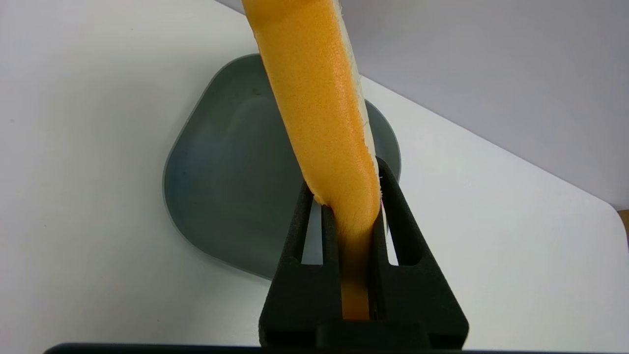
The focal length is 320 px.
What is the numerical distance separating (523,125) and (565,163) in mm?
79

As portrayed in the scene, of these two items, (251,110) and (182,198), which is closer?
(182,198)

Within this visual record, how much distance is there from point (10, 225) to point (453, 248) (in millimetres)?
277

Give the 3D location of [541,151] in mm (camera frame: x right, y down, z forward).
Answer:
(213, -26, 299)

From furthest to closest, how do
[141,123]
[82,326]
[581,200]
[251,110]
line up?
[581,200]
[251,110]
[141,123]
[82,326]

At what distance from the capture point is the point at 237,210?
191 millimetres

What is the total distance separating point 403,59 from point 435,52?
0.023 metres

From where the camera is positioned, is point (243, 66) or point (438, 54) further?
point (438, 54)

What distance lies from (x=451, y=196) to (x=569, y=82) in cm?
11.4

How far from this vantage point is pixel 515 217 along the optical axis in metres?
0.289

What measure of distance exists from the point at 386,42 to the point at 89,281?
234 mm

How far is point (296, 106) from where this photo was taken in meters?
0.082

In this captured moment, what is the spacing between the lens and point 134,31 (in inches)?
8.01

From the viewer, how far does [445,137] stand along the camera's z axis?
0.934ft

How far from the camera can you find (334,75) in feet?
0.258

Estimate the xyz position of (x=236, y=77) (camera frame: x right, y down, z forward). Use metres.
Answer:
(-0.051, -0.064, 0.200)

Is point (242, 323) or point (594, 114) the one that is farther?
point (594, 114)

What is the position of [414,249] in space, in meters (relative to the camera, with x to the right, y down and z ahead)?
(0.027, 0.020, 0.089)

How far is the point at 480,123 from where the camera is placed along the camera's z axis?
285 mm

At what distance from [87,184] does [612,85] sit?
33.3 centimetres

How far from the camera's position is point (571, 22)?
0.183m

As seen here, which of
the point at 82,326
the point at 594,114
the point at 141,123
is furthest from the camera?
the point at 594,114

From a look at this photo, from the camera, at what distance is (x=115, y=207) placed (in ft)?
0.563
